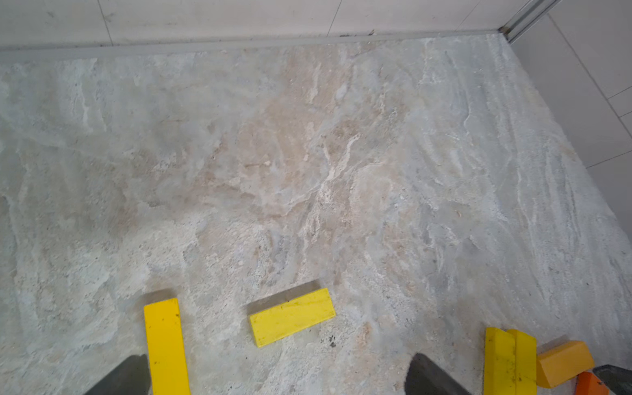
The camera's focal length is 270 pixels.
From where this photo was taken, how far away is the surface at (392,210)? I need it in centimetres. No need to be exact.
37

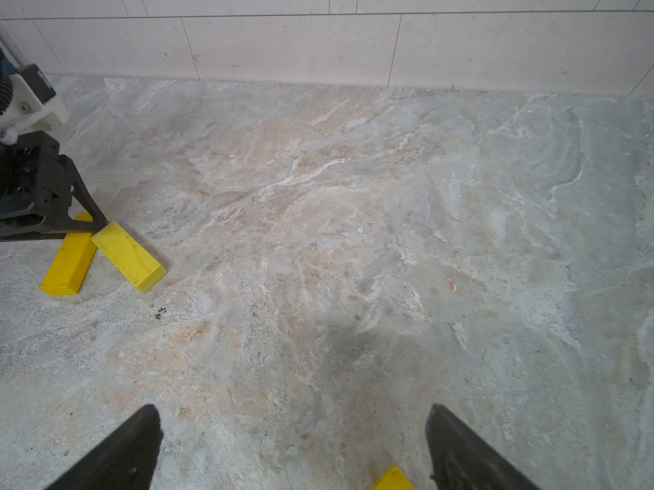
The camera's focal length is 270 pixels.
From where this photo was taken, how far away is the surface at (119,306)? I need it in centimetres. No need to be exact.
23

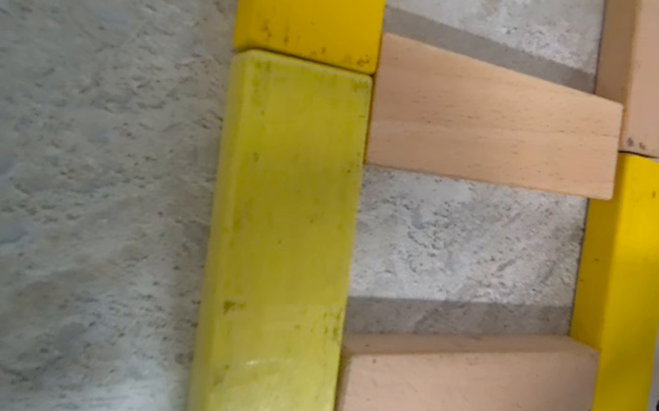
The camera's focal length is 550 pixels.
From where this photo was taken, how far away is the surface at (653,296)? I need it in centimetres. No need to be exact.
17

